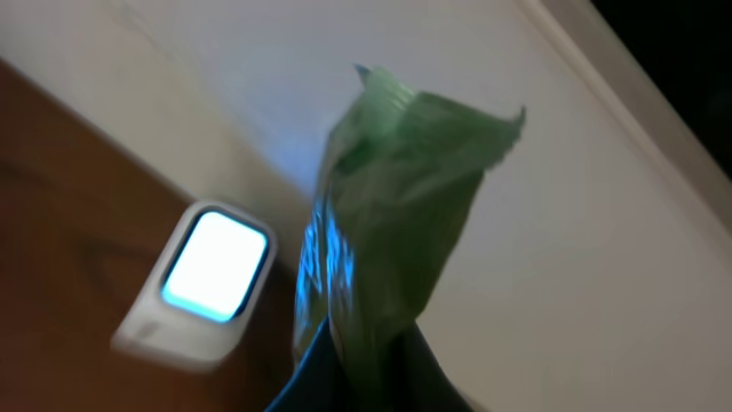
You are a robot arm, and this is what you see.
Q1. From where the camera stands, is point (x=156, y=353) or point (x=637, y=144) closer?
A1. point (x=637, y=144)

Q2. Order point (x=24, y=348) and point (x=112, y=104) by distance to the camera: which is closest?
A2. point (x=24, y=348)

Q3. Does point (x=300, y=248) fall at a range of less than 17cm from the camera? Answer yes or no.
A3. no

